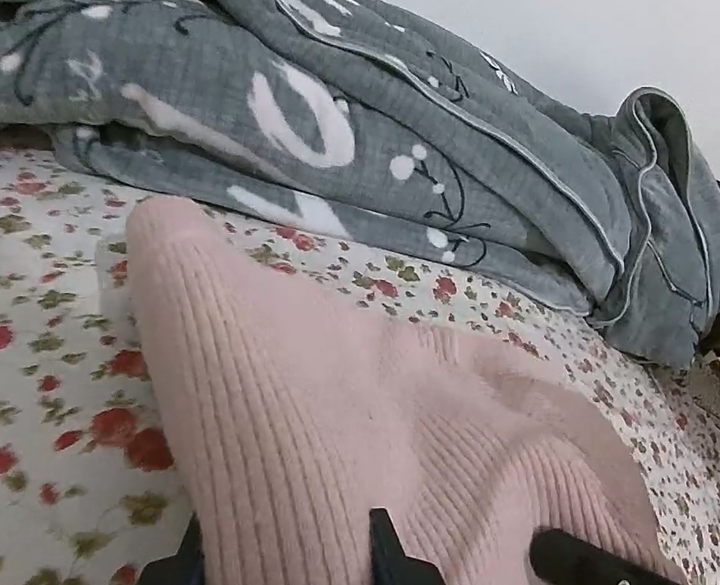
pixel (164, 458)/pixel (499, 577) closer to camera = pixel (499, 577)
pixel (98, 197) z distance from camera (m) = 0.282
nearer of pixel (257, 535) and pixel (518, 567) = pixel (257, 535)
